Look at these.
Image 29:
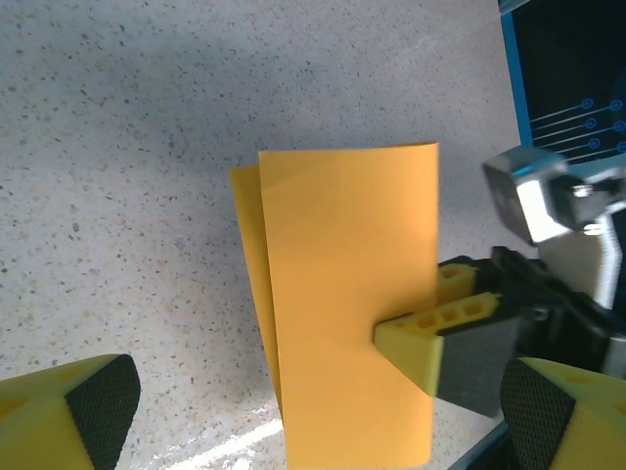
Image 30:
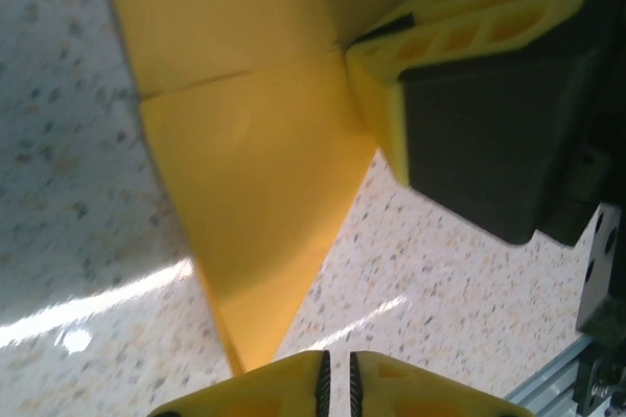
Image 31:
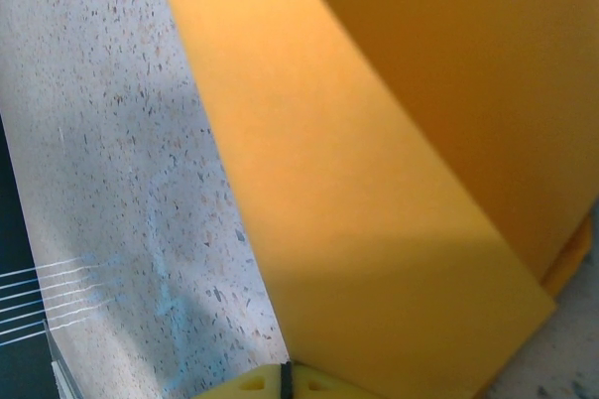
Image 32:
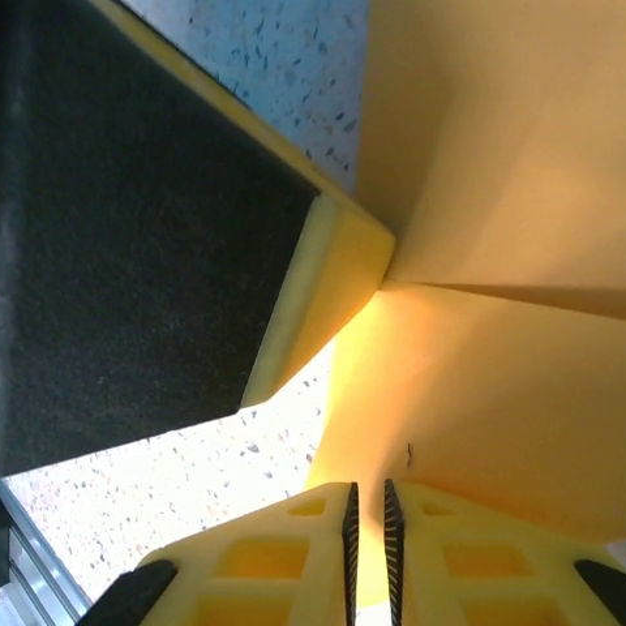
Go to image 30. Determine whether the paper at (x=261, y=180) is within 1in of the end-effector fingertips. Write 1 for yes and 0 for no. 0
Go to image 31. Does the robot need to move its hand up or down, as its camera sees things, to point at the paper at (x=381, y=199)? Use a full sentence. Seen from the hand camera, aiming at the paper at (x=381, y=199) calls for a shift up.
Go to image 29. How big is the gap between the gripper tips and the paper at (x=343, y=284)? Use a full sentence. Measured from the fingertips, the paper at (x=343, y=284) is 3.9in away.
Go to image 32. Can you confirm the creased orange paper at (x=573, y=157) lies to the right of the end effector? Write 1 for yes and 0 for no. 1
